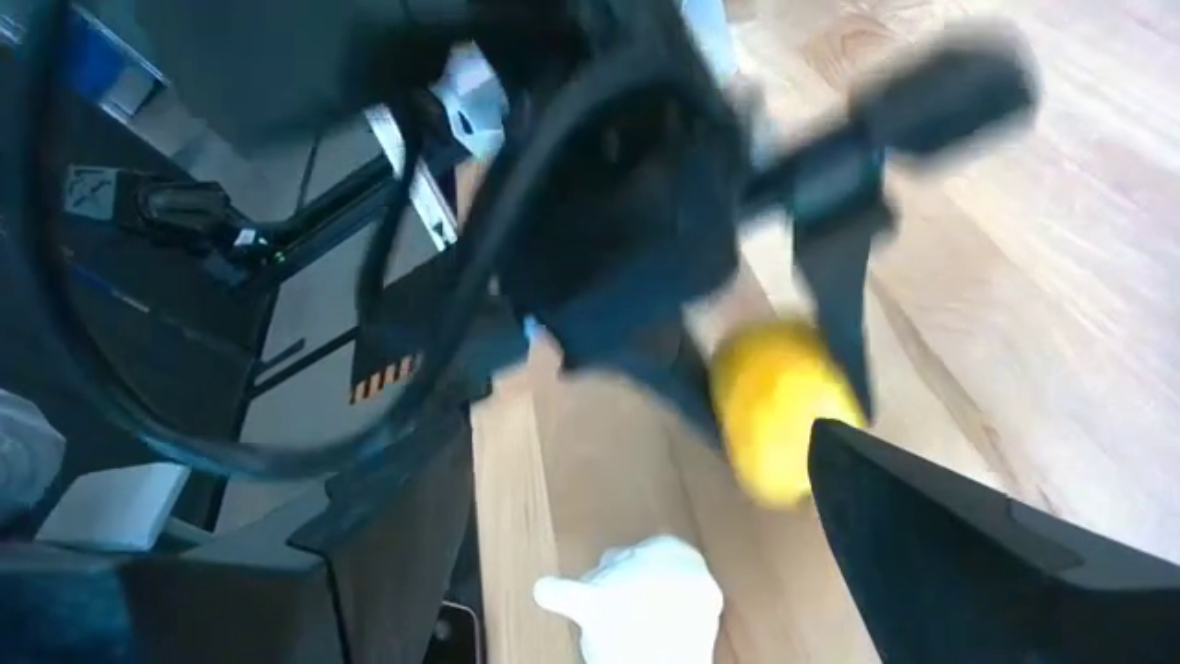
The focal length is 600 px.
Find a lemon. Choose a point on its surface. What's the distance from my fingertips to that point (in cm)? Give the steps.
Where the fingertips would meet: at (651, 438), depth ≈ 10.9 cm
Lemon: at (780, 386), depth ≈ 19.0 cm
Ahead = object depth - fingertip depth = 19.0 - 10.9 = 8.1 cm
Right of the fingertips ≈ 4.9 cm
Down from the fingertips ≈ -0.3 cm
Total distance = sqrt(ahead^2 + right^2 + down^2) = sqrt(8.1^2 + 4.9^2 + (-0.3)^2) = 9.5 cm
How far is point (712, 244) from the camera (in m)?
0.12
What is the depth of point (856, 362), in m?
0.19
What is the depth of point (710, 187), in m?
0.12
